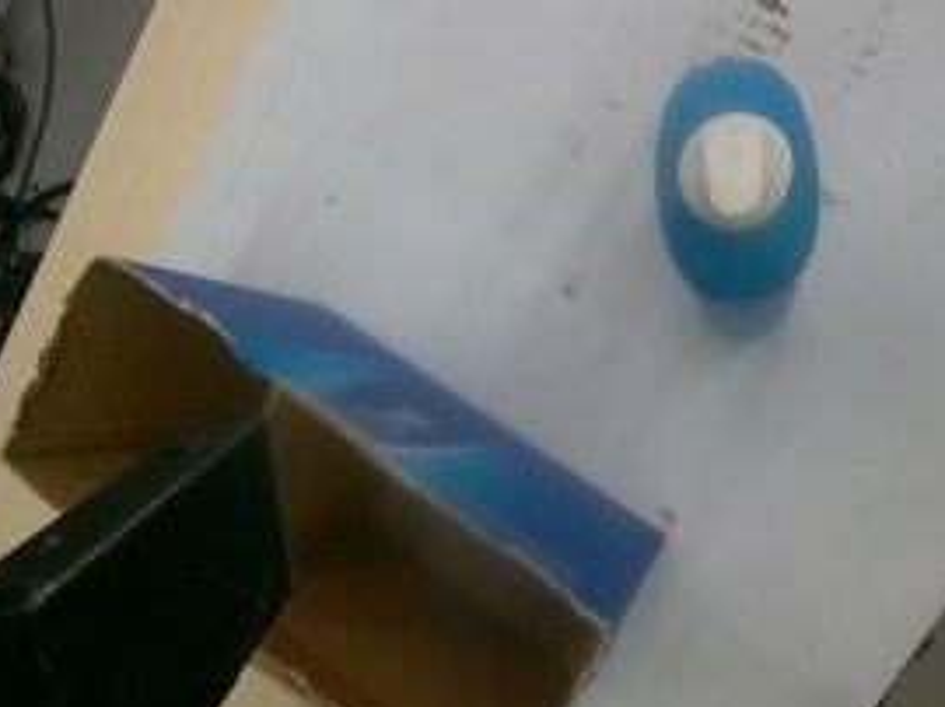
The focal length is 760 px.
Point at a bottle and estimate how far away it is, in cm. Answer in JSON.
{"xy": [736, 173], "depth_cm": 21.1}
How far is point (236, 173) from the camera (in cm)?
46.3
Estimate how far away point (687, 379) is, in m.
0.412
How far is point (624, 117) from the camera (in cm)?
41.2
